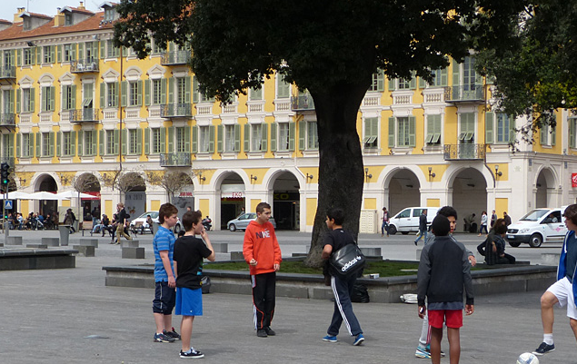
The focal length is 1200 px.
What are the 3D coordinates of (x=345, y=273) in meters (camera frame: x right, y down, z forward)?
(0.61, 0.98, 12.91)

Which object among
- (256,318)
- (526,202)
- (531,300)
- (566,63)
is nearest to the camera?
(256,318)

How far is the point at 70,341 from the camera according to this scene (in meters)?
13.1

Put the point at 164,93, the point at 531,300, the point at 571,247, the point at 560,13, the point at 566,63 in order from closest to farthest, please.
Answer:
1. the point at 571,247
2. the point at 531,300
3. the point at 560,13
4. the point at 566,63
5. the point at 164,93

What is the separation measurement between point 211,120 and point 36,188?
1490 cm

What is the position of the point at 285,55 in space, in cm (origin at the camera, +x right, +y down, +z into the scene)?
(-5, -211, 2007)

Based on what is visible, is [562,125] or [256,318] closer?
[256,318]

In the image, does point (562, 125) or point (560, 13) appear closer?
point (560, 13)

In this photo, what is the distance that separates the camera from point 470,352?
40.9ft

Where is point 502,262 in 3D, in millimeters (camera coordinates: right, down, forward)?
(4059, 1530, 22919)

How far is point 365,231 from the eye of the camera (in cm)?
6535

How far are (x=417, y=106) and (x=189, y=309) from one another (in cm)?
5303

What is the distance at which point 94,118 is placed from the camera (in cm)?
7620

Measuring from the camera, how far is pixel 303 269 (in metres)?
21.5

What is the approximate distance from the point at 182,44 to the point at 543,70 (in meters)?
12.6

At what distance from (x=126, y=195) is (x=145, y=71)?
9.65 metres

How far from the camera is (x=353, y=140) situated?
22017 millimetres

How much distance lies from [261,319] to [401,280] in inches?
218

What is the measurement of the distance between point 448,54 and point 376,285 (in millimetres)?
5145

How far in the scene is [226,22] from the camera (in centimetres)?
2065

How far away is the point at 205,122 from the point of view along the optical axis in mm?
72106

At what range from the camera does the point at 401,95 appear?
213 feet
